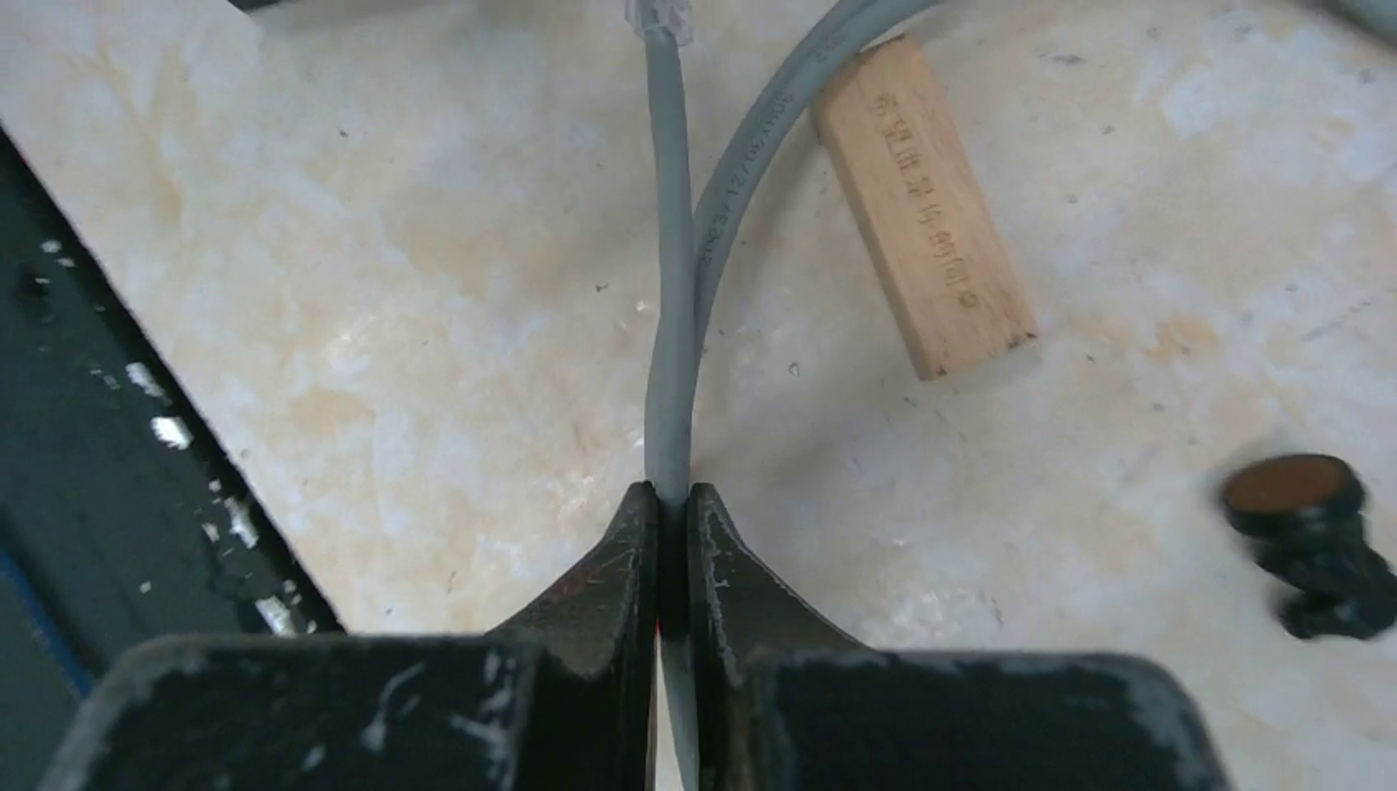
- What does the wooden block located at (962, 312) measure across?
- 0.026 meters
